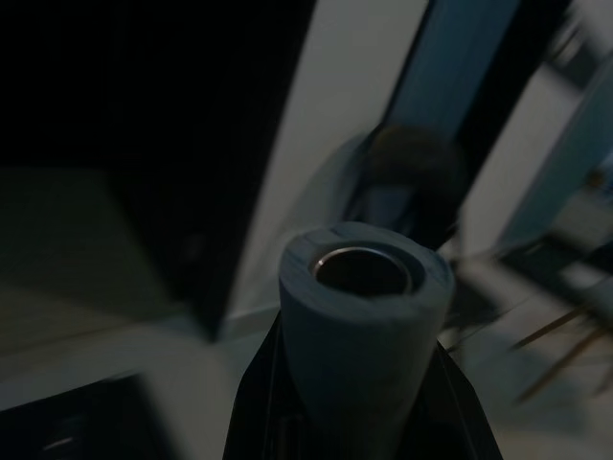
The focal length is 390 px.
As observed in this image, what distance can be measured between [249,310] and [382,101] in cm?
67.2

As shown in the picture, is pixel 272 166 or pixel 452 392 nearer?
pixel 452 392

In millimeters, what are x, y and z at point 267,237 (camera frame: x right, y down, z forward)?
(-90, 32, 988)

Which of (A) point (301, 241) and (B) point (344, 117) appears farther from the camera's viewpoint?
(B) point (344, 117)

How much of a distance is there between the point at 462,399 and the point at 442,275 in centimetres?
2.3

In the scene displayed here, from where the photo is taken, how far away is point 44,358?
0.884m

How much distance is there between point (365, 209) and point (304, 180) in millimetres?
166

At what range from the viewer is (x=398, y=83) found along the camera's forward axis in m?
0.990

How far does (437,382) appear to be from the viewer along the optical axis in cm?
7.0

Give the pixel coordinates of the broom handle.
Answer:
[359, 315]

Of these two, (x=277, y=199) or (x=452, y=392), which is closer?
(x=452, y=392)

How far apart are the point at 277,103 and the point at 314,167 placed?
0.208m

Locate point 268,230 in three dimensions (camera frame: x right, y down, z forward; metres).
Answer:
(-0.086, 0.015, 0.977)

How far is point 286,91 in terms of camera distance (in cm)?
79.9

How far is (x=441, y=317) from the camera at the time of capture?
0.063 meters

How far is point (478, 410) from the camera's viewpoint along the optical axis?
0.069 meters

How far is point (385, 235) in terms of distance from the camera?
0.076 metres

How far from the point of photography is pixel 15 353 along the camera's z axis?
0.878 metres
